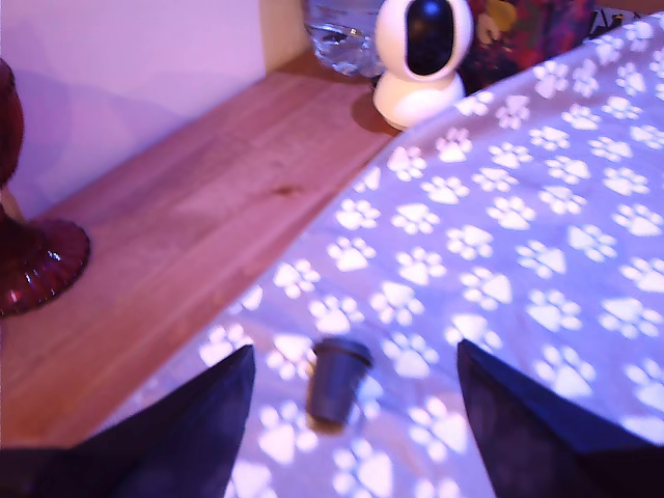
the surface at <123, 386> z distance from camera:
0.286 meters.
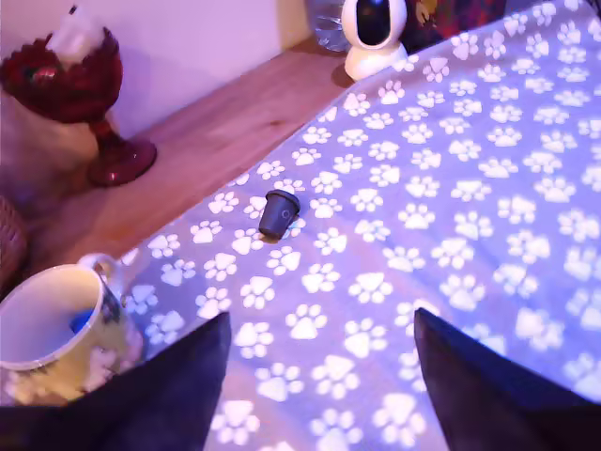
the surface at <403, 154> z distance from camera:
0.455 meters.
